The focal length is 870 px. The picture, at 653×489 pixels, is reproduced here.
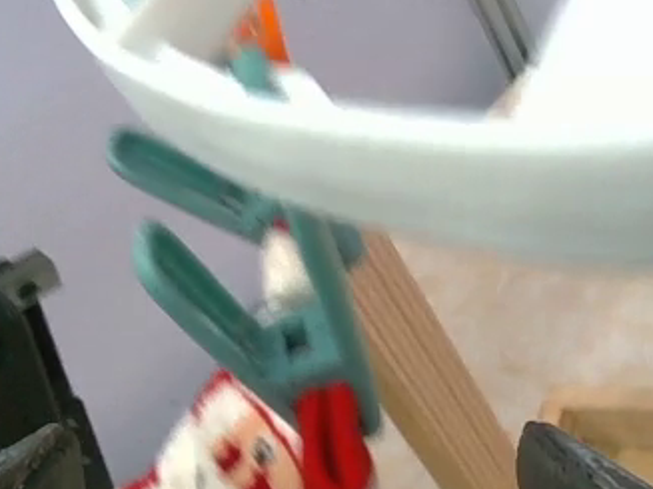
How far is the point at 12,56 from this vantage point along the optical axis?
681 mm

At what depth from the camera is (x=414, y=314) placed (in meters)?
0.378

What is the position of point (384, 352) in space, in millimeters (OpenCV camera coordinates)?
(24, 46, 361)

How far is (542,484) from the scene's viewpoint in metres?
0.131

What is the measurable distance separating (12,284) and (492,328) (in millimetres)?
512

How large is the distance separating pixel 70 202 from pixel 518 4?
1.599 ft

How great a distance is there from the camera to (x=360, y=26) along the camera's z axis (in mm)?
846

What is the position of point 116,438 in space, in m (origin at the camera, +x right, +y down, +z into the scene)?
(-0.202, 0.186, 0.815)

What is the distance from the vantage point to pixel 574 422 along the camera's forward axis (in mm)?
547

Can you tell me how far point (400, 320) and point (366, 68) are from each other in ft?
1.753

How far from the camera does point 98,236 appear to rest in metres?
0.757

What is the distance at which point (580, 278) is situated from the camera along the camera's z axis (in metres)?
0.676

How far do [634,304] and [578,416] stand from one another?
0.425ft

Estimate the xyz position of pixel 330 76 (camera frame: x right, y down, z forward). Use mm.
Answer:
(4, -159, 843)

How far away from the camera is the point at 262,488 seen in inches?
6.85

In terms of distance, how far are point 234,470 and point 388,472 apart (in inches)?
19.15

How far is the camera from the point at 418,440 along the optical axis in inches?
15.44
